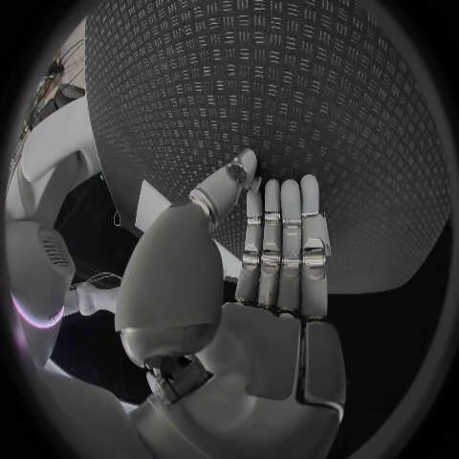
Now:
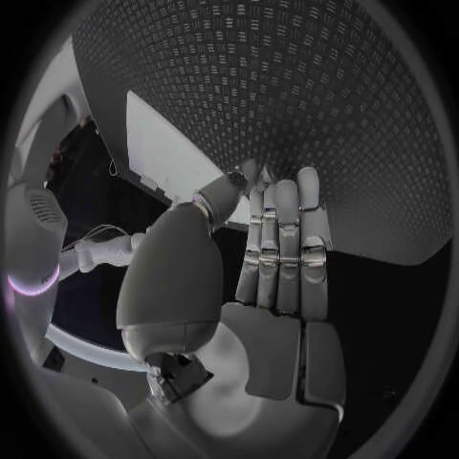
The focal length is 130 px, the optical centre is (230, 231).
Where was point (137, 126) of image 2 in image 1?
[147, 202]
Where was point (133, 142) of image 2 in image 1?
[142, 210]
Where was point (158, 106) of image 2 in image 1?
[167, 196]
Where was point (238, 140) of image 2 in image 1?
[230, 227]
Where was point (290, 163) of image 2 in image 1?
hidden
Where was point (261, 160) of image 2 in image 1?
hidden
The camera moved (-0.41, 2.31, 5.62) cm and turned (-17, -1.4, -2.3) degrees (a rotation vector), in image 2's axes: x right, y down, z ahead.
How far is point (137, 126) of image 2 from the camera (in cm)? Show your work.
Match in image 1: (147, 202)
Lens distortion: too large to triangulate
Depth ~ 16.9 cm
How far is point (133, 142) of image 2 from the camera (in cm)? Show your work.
Match in image 1: (142, 210)
Lens distortion: too large to triangulate
Depth ~ 21.9 cm
